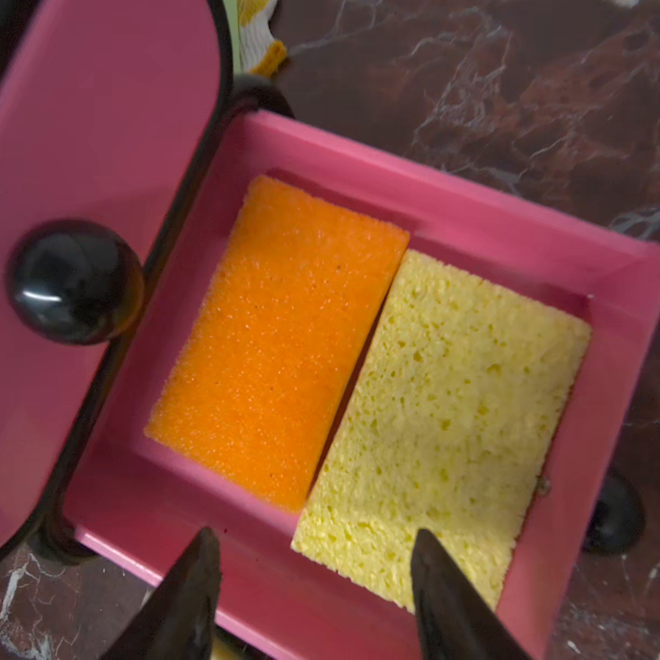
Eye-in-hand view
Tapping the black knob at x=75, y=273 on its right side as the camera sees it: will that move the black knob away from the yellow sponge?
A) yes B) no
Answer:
A)
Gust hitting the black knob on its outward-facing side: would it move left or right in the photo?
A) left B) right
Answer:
B)
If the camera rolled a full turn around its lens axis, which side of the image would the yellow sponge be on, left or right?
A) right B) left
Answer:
A)
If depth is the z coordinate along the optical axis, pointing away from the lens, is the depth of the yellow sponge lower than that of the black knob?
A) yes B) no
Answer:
B)
